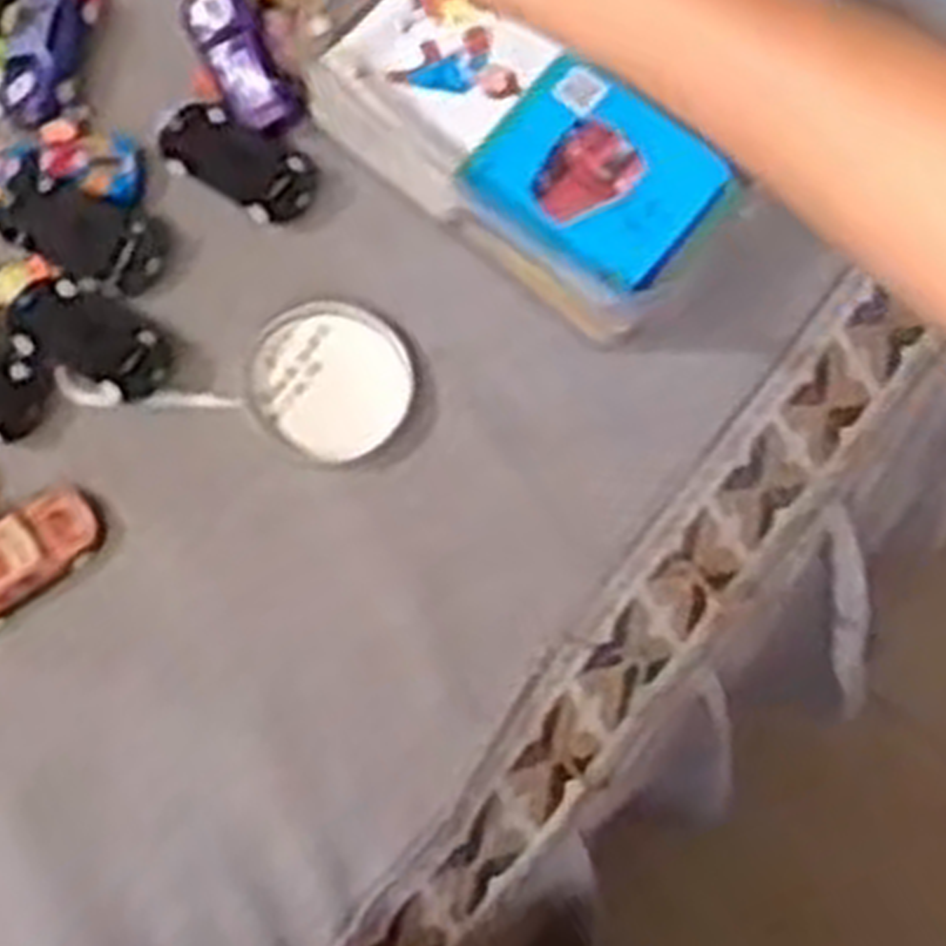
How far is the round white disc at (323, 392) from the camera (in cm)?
63.3
